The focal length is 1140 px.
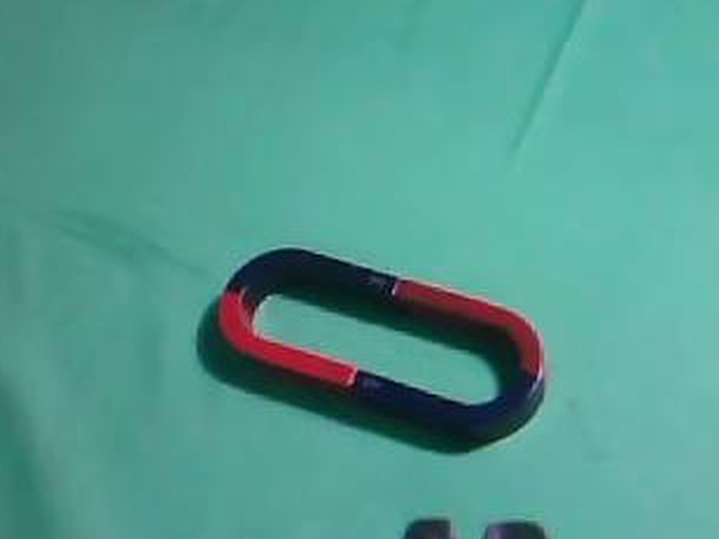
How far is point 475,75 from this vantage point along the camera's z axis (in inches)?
24.97

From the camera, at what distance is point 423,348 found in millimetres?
550

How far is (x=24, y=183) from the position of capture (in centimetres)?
67.1

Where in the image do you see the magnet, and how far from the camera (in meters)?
[384, 346], 0.556 meters

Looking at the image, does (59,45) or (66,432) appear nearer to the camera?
(66,432)

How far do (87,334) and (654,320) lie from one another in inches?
11.29

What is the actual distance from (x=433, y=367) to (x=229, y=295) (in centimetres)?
10.7

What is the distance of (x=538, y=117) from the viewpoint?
0.610 m

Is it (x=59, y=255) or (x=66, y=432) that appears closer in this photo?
(x=66, y=432)

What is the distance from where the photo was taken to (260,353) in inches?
21.66

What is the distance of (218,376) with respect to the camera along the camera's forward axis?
572 millimetres

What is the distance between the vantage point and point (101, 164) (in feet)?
2.181

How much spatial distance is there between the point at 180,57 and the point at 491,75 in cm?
19.1

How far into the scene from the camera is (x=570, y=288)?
551 millimetres

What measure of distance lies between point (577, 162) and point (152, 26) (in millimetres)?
286

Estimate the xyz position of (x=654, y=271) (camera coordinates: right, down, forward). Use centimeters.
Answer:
(14.3, 0.1, 54.5)

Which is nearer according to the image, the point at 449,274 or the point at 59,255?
the point at 449,274

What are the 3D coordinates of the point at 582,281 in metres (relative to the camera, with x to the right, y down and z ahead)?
(0.109, 0.006, 0.551)
